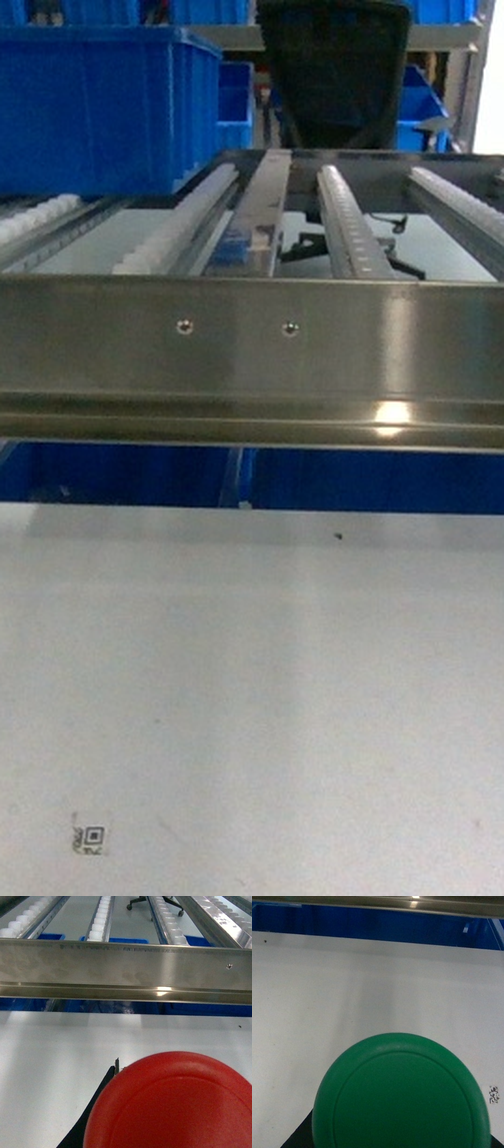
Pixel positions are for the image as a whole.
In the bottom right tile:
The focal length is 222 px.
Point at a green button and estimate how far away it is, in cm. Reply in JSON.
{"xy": [402, 1099], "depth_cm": 6.5}
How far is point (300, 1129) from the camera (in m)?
0.075
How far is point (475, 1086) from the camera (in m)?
0.069
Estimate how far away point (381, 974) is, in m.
0.330
